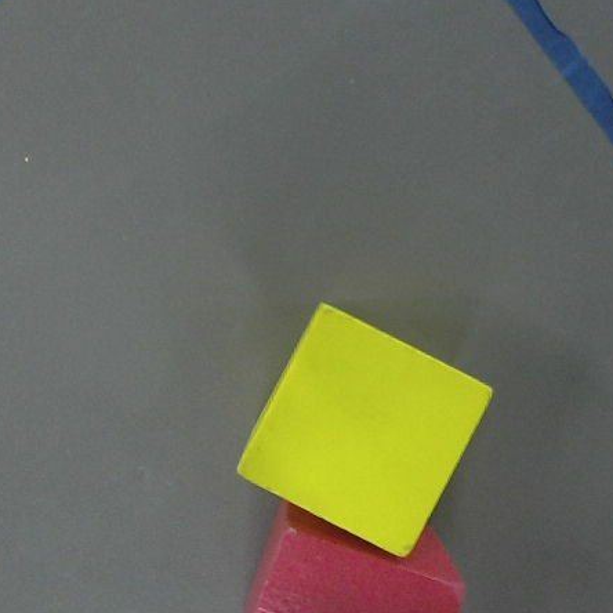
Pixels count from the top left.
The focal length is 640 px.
How wide do my fingers need to spread to hold the yellow block located at (365,430)?
4.9 centimeters.
If I drew a straight line from the red block located at (325,583) to the yellow block located at (365,430), how long would it be?
3.8 centimeters.
